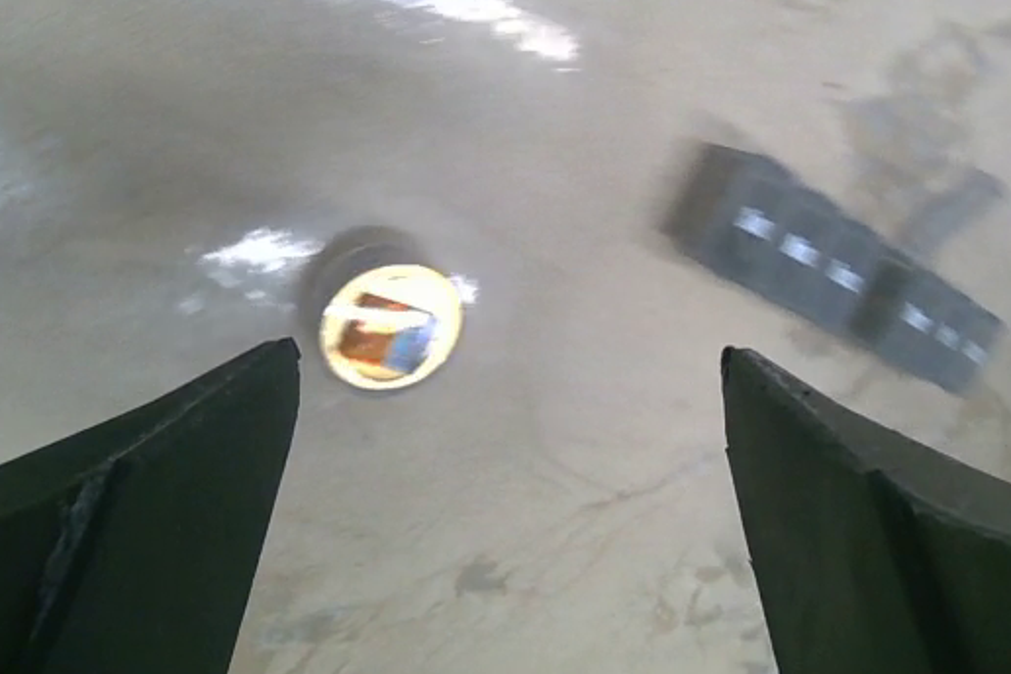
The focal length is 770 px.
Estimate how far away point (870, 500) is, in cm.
8.0
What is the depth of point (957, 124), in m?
0.317
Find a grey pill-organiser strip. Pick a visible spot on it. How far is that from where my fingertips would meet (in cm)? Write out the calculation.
Where the fingertips would meet: pixel (507, 358), depth ≈ 14.8 cm
Grey pill-organiser strip: pixel (774, 236), depth ≈ 24.8 cm
Forward = object depth - fingertip depth = 24.8 - 14.8 = 10.0 cm
Right of the fingertips ≈ 8.1 cm
Down from the fingertips ≈ -2.3 cm
Total distance = √(forward² + right² + down²) = √(10.0² + 8.1² + (-2.3)²) = 13.1 cm
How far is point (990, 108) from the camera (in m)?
0.326
